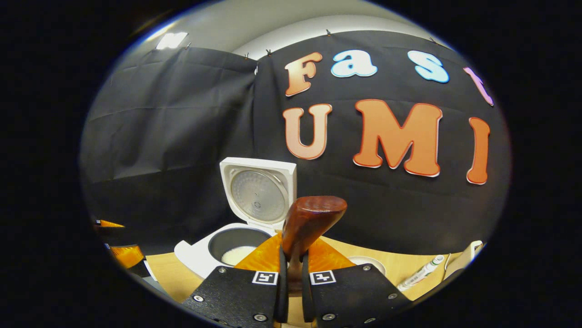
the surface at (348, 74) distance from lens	19.8 in
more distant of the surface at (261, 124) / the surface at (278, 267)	the surface at (261, 124)
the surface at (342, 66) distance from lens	20.1 in
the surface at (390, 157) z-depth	18.4 in
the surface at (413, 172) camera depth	16.3 in
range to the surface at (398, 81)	15.0 in
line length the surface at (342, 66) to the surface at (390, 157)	20.9 in
